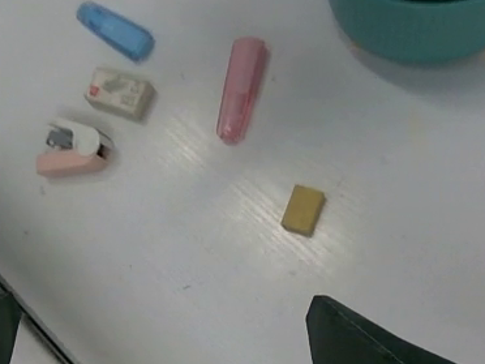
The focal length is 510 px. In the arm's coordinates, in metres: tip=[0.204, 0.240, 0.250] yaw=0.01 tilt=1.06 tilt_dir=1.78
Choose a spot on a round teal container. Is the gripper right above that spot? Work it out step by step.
Round teal container: pixel (424, 21)
Going straight down, the gripper lands at: (286, 315)
Offset right in the picture ≈ 0.098 m
Offset up in the picture ≈ 0.169 m
Picture right, in the arm's axes = (cos(yaw), sin(yaw)) = (cos(0.01), sin(0.01)) = (1.000, 0.010)
Picture up, in the arm's axes = (-sin(yaw), cos(yaw)) = (-0.010, 1.000)
Move = offset right × picture right + offset up × picture up = 0.098 × (1.000, 0.010) + 0.169 × (-0.010, 1.000) = (0.096, 0.170) m
Target = tip + move = (0.204, 0.240) + (0.096, 0.170) = (0.300, 0.410) m
Length of the move = √(0.096² + 0.170²) = 0.195 m
Lined up (within 0.02 m)? 0.195 ≥ 0.02, so no
